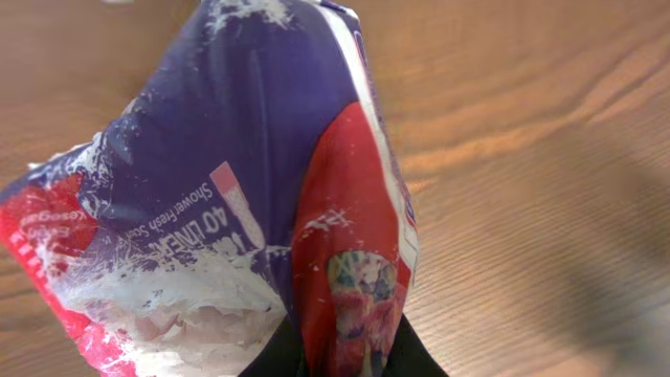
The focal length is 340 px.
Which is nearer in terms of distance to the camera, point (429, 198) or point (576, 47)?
point (429, 198)

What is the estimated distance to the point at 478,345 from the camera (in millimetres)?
242

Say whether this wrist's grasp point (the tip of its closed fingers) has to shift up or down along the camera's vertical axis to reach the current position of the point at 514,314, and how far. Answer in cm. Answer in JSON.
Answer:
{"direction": "down", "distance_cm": 5.8}

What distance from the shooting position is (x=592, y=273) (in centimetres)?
25.7

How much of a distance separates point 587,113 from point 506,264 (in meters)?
0.133

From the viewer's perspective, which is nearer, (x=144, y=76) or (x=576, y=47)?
(x=144, y=76)

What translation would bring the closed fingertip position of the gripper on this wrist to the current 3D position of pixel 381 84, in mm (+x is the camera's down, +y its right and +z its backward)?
(-106, 31, -139)

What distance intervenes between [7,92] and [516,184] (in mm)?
334

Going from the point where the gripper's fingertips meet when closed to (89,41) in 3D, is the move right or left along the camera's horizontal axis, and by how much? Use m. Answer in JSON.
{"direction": "left", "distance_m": 0.151}

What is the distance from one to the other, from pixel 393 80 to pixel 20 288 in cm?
26.4

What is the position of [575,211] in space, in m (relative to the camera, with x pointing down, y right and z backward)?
(0.016, 0.180, -0.256)

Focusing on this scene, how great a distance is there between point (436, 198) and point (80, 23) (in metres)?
0.253

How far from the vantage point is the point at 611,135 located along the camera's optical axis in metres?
0.262

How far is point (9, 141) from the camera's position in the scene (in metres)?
0.198

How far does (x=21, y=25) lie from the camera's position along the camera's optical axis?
20.0 centimetres

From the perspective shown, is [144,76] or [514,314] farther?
[514,314]

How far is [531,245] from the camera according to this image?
25.0 centimetres

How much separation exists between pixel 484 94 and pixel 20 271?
1.048 ft

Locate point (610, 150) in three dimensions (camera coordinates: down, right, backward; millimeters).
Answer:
(-30, 212, -262)

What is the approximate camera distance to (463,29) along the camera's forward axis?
24.4 cm

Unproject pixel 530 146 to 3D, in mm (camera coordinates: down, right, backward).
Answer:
(-32, 143, -251)

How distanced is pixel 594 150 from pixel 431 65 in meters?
0.144

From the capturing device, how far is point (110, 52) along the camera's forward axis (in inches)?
8.17

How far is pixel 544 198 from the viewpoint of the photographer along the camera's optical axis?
0.252 metres

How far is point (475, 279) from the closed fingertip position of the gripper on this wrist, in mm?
180
